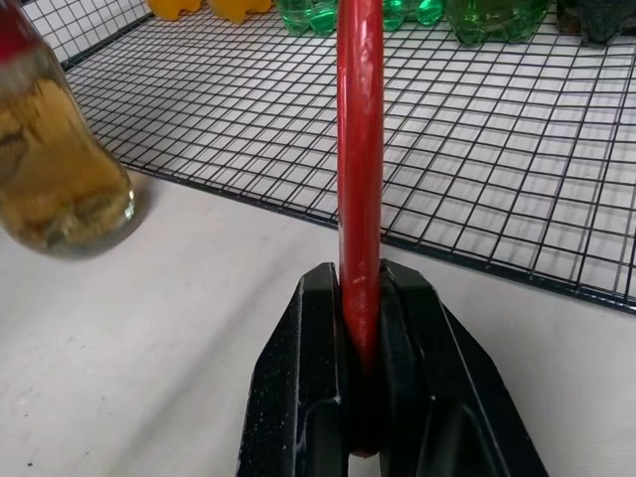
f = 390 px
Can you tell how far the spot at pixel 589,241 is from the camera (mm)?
139 mm
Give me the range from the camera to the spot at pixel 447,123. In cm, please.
20.0 cm
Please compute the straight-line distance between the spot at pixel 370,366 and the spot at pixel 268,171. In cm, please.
15.4 cm
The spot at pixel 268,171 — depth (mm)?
207 mm
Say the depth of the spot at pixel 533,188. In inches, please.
6.3 in
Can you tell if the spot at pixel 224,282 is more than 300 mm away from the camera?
no
